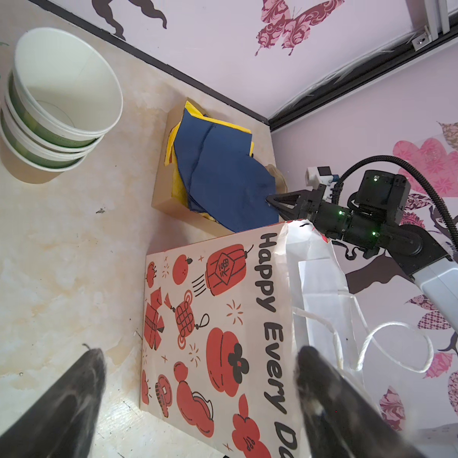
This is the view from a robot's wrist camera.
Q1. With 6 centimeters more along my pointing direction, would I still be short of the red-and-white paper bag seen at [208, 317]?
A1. Yes

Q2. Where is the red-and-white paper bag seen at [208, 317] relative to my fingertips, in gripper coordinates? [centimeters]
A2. Right 1.4 centimeters, down 12.7 centimeters and forward 14.3 centimeters

